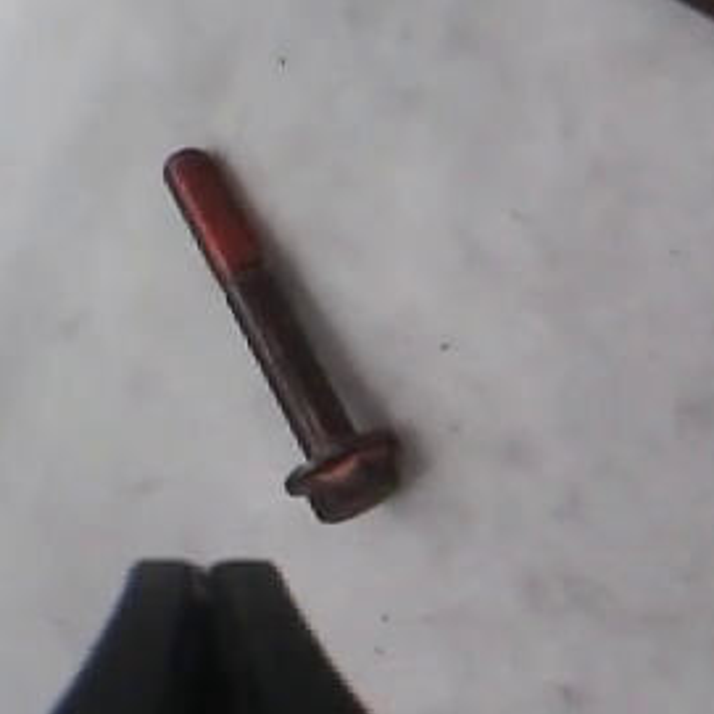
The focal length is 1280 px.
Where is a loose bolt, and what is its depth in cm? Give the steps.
Location: (277, 343)
Opposite edges: (171, 197), (370, 507)
Span in pixels = √((370 - 171)² + (507 - 197)²) = 368 px
Physical span ≈ 6.9 cm
Distance from the camera = focal length × physical span / span in pixels = 1280 × 6.9 / 368 = 24.0 cm
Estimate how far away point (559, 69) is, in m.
0.187
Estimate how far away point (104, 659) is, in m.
0.095
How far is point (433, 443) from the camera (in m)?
0.215
